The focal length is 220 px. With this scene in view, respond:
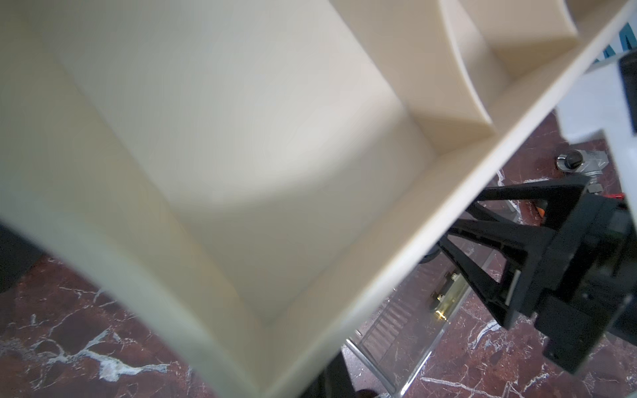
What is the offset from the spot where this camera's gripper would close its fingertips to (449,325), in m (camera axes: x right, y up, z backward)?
(0.200, -0.130, -0.242)

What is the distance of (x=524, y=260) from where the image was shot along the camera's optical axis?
12.0 centimetres

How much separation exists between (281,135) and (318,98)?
2.1 cm

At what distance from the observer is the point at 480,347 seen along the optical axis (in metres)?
0.35

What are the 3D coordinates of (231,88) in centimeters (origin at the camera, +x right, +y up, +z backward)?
(-3.1, 3.7, -8.0)

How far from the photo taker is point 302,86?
0.289 feet

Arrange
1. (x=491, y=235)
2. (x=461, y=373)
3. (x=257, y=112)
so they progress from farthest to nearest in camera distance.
(x=461, y=373) > (x=491, y=235) > (x=257, y=112)

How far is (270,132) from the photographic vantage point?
3.32 inches

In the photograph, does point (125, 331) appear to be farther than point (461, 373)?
No

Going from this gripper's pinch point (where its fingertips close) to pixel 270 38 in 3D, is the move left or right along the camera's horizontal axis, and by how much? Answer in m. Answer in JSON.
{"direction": "left", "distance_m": 0.018}

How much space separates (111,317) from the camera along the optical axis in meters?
0.25

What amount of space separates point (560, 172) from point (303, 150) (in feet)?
1.88

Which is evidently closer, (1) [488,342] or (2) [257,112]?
(2) [257,112]

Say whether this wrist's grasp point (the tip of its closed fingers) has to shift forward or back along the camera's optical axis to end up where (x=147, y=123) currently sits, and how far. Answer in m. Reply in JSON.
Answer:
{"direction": "back", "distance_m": 0.023}

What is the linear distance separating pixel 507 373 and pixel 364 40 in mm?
498

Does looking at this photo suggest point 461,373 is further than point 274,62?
Yes

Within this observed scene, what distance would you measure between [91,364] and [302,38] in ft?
1.20

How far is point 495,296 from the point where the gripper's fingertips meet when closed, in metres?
0.13

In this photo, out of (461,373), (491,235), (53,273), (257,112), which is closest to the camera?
(257,112)

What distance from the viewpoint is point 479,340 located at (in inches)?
13.63

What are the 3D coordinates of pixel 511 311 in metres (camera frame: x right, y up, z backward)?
(0.116, -0.064, -0.133)

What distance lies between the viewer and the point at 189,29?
0.08 m

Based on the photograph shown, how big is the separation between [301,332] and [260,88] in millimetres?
85

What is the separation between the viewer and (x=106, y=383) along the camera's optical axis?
0.793 feet

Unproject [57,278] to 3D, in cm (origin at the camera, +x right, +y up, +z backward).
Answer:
(-28.4, -8.2, -24.3)

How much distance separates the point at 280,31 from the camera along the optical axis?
0.09 metres

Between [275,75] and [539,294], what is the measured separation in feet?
0.55
